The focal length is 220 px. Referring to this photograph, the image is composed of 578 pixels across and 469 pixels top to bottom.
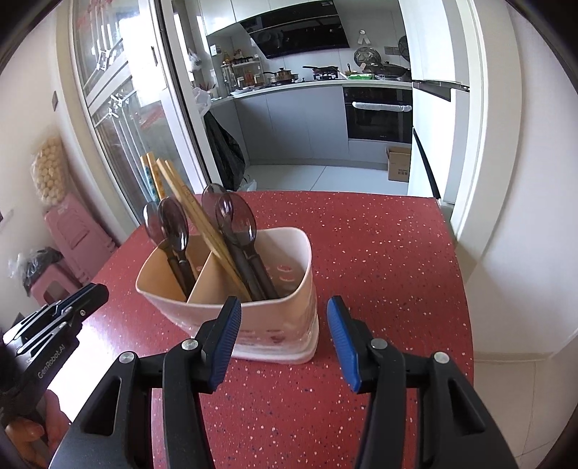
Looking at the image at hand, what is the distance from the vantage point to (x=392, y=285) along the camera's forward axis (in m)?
0.271

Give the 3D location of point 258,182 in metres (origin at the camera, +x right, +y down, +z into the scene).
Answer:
(-0.214, -0.544, 1.834)

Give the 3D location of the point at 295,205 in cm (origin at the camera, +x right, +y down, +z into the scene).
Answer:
(2.5, -8.7, 46.3)

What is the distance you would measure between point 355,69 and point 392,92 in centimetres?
60.5

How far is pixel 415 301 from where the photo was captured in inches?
9.60

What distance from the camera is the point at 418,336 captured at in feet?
0.686

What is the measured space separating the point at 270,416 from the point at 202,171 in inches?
23.08

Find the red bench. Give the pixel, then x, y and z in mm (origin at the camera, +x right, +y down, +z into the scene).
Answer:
[379,260], at (142, 20, 308)

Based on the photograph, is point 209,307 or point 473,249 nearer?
point 209,307

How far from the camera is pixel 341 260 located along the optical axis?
0.323 metres

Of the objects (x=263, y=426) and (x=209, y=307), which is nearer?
(x=209, y=307)

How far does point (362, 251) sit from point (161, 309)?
0.283m

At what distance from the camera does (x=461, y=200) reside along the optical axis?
29.4 centimetres

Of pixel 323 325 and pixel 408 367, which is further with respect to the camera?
pixel 323 325

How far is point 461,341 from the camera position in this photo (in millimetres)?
184

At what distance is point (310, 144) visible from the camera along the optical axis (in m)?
1.776

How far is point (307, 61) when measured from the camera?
1586 mm

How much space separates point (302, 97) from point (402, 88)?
803mm
